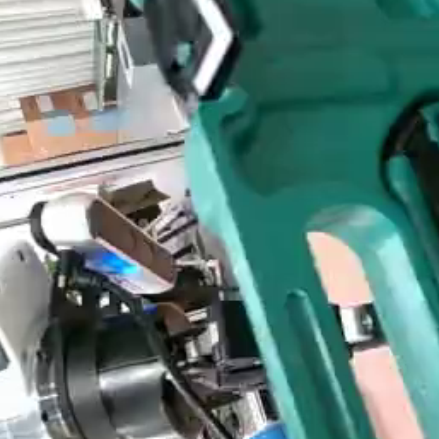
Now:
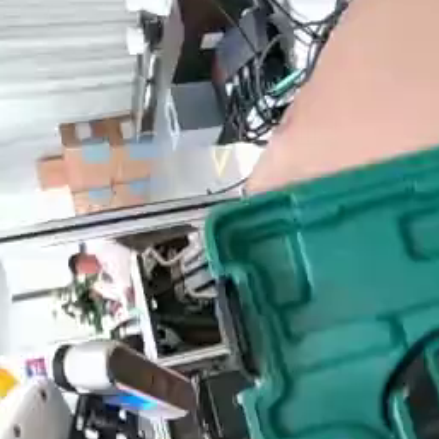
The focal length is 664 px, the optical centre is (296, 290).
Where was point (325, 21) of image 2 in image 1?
out of view
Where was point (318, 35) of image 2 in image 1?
out of view
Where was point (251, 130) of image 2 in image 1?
hidden
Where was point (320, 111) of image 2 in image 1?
hidden
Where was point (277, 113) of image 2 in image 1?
hidden
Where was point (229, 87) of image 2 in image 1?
hidden
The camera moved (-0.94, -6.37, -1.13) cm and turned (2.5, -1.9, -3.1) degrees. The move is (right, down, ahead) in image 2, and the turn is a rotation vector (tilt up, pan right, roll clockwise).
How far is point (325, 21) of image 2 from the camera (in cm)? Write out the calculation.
In image 1: out of view, so can't triangulate
Estimated depth ≈ 82.3 cm
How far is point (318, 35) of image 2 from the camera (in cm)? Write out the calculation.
In image 1: out of view, so can't triangulate
Estimated depth ≈ 84.5 cm
